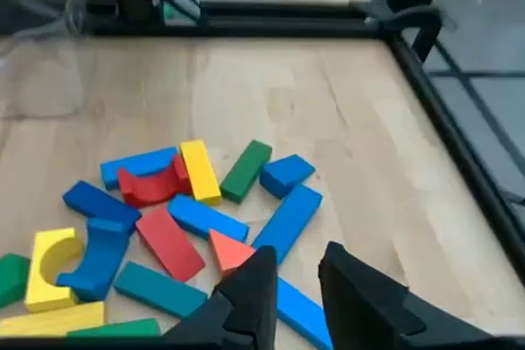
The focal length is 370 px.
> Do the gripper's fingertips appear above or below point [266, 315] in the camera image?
above
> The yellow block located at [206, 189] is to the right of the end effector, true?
no
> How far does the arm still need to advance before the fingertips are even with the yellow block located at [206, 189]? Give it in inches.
9.2 in
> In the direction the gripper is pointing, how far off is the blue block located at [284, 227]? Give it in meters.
0.208 m
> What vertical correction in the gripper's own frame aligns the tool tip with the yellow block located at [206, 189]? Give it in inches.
2.4 in down
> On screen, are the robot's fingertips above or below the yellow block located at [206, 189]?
below
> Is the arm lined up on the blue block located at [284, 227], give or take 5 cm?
no
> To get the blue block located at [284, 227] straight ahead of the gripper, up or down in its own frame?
down
